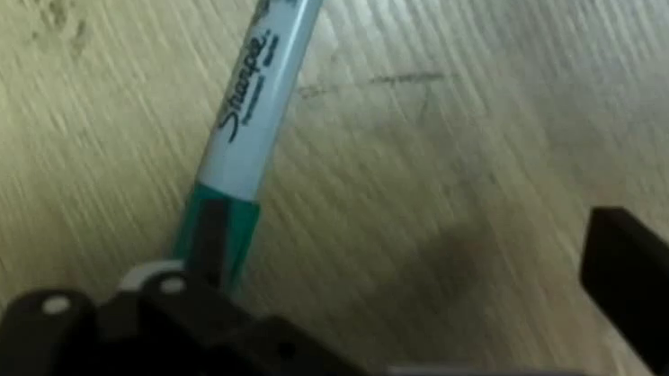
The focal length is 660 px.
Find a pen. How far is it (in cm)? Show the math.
Position in the image: (255, 98)
Opposite edges: (230, 81), (288, 99)
Apparent span = √((288 − 230)² + (99 − 81)²) = 61 px
Real span ≈ 1.8 cm
Depth = focal length × real span / apparent span = 660 × 1.8 / 61 = 19.5 cm
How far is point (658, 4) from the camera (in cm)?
19.3
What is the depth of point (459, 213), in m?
0.200
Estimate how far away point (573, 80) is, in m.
0.195
